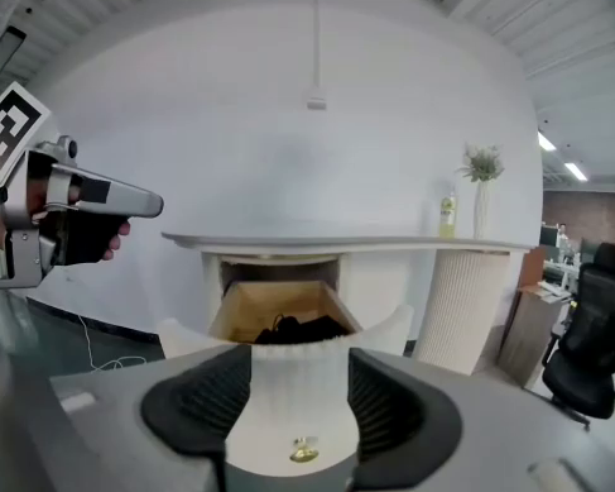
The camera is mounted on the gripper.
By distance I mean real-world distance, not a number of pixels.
What's the spatial distance between the spot at (x=157, y=290) and the spot at (x=279, y=157)?
Answer:
approximately 37.3 in
What's the spatial distance between the spot at (x=429, y=166) and the spot at (x=323, y=133)?
Answer:
approximately 22.5 in
What's the spatial distance between the spot at (x=457, y=356) and the spot at (x=282, y=190)?
Answer:
approximately 40.0 in
I want to know how far the spot at (x=282, y=190) is from the camera.
Answer:
approximately 32.3 in
Guess how far the spot at (x=157, y=290) is from the lens.
Answer:
approximately 33.7 in
How far is the spot at (x=429, y=166) from me, looking through this camera?
Answer:
approximately 33.9 in
Tell me the distance from the viewpoint to the spot at (x=323, y=133).
Answer:
approximately 31.2 in
